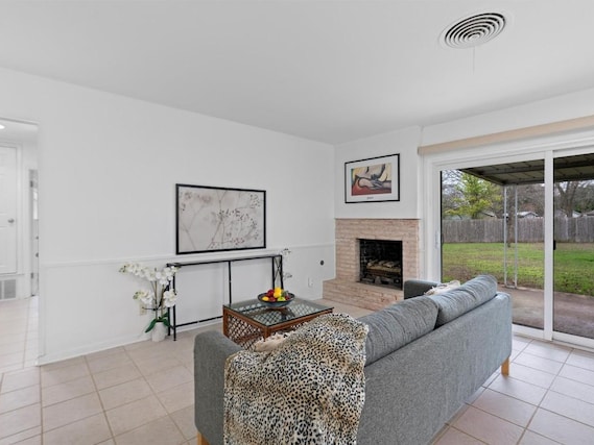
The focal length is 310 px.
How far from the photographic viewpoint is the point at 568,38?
6.53ft

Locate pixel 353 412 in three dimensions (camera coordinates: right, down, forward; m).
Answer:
(0.19, 0.63, 1.03)

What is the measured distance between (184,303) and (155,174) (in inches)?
55.9

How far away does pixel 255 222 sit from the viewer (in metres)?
3.98

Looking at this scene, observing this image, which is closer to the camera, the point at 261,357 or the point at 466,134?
the point at 261,357

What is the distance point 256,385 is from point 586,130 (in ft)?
11.7

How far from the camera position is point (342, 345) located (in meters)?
1.13

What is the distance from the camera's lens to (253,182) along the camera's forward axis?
13.1ft

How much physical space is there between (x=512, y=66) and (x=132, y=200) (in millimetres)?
3486

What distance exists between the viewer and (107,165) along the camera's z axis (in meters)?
2.93

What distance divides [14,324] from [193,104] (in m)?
3.22

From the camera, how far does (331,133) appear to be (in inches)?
170

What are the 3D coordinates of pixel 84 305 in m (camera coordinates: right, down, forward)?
(-1.93, 0.76, 2.83)

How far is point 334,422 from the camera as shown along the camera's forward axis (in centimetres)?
100

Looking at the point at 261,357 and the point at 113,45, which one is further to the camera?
the point at 113,45

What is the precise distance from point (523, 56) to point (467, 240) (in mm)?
2136

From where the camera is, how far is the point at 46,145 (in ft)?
8.71

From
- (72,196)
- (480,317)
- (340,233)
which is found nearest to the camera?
(480,317)

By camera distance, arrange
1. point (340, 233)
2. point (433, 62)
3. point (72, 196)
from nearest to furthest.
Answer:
point (433, 62) → point (72, 196) → point (340, 233)

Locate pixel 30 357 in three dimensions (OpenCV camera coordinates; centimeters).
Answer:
(-235, 120, 276)

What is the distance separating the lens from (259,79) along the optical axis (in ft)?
8.65

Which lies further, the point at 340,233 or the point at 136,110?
the point at 340,233

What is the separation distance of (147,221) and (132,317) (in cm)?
96
